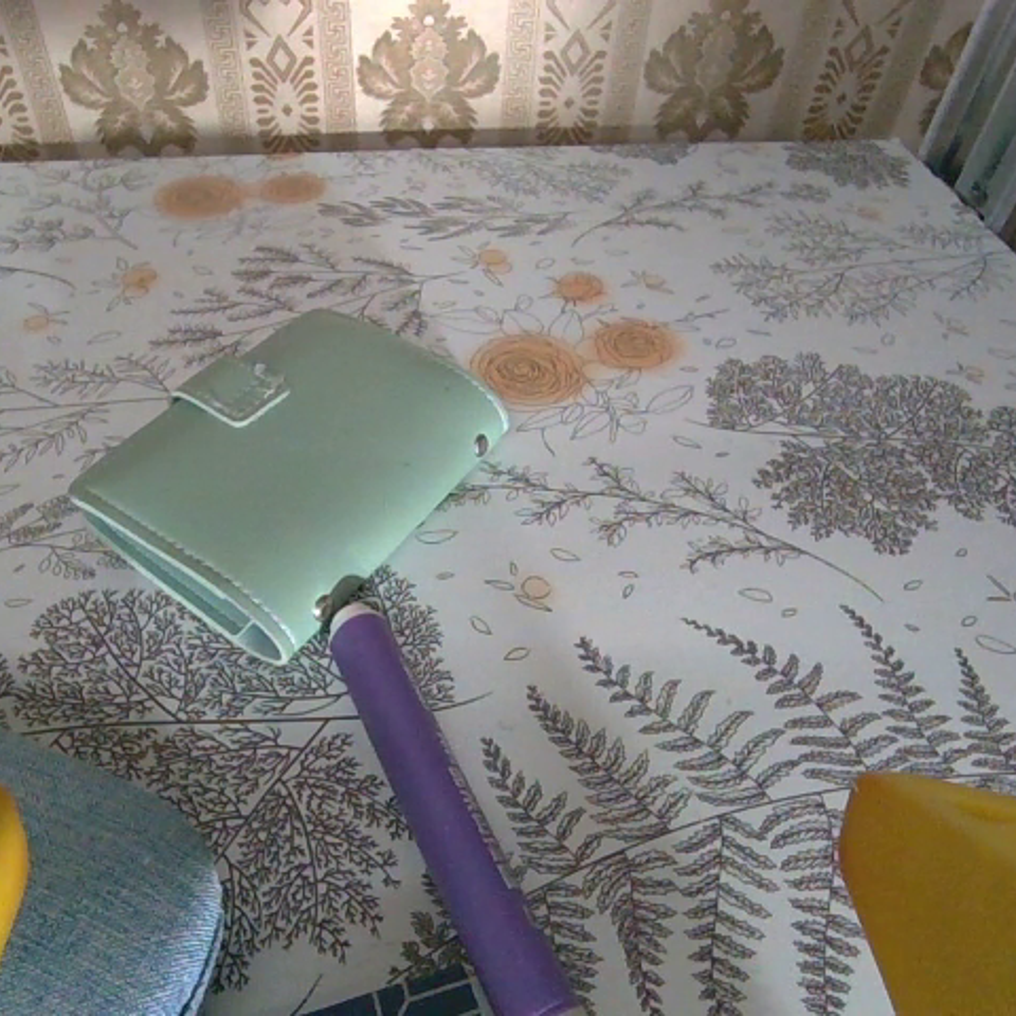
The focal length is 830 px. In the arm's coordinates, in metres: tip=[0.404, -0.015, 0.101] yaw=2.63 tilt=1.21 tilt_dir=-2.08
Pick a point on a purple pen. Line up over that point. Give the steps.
Purple pen: at (513, 957)
Spot straight below the gripper: (432, 1010)
Offset right in the image: about 0.015 m
Offset up in the image: about 0.006 m
Image right, in the arm's axes = (cos(yaw), sin(yaw)) = (cos(2.63), sin(2.63)) = (-0.872, 0.490)
Image up, in the arm's axes = (-sin(yaw), cos(yaw)) = (-0.490, -0.872)
Move = offset right * image right + offset up * image up = 0.015 * (-0.872, 0.490) + 0.006 * (-0.490, -0.872) = (-0.016, 0.002) m
New position = tip + move = (0.404, -0.015) + (-0.016, 0.002) = (0.388, -0.013) m
Distance to move = sqrt((-0.016)^2 + 0.002^2) = 0.016 m
Lined up before moving (within 0.02 m)? 0.016 < 0.02, so yes
